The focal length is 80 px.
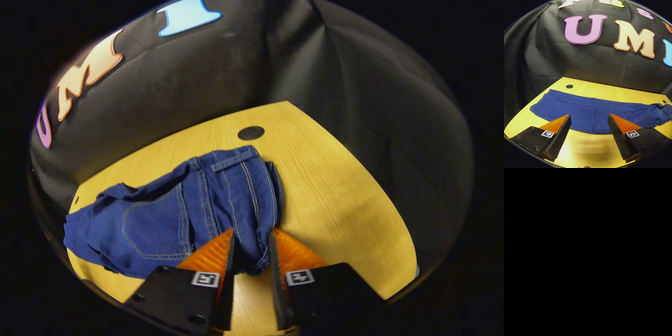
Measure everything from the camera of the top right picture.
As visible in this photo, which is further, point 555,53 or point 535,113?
point 555,53

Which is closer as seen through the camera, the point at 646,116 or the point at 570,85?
the point at 646,116

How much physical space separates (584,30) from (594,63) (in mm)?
287

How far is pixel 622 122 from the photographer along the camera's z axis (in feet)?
0.33

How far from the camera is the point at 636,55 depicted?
1.337 ft

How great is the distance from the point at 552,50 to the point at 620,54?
1.761 ft

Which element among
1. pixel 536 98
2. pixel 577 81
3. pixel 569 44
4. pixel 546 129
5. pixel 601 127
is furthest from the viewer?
pixel 577 81

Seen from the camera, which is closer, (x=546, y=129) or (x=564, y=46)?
(x=546, y=129)

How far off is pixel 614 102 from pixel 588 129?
23.9 centimetres

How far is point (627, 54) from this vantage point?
0.42 metres

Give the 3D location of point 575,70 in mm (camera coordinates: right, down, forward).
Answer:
(-101, -123, 598)

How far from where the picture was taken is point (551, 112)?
0.30 m

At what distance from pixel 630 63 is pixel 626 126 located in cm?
50.2

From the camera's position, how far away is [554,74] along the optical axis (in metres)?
0.64

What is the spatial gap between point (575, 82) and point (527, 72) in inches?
21.14

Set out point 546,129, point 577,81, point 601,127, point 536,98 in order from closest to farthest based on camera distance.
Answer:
point 546,129 → point 601,127 → point 536,98 → point 577,81

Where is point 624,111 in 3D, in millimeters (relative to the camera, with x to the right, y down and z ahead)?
(192, 166, 341)

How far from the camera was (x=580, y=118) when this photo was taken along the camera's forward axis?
298 millimetres

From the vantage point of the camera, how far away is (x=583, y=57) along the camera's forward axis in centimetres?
51.9

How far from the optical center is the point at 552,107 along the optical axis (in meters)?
0.33

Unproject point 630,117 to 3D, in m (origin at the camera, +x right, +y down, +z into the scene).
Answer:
(0.212, 0.192, 0.292)

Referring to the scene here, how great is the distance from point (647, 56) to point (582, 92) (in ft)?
1.85

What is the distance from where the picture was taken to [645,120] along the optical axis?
240 mm
